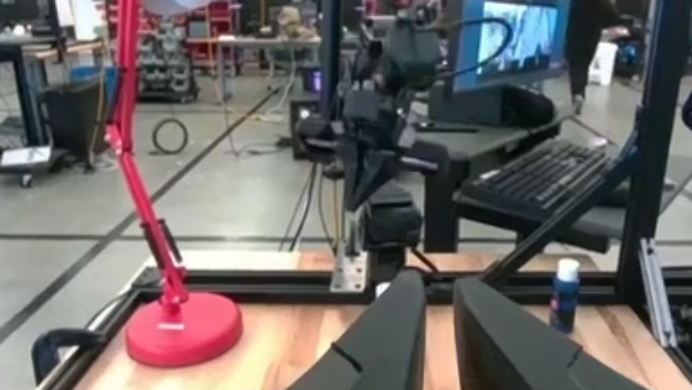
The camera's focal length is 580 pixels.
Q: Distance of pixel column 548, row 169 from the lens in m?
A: 1.081
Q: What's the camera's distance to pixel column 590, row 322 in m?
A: 0.642
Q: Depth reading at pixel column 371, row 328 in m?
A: 0.082
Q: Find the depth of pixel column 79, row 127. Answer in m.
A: 3.583
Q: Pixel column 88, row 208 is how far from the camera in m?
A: 2.850
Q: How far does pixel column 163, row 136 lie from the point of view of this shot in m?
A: 3.743
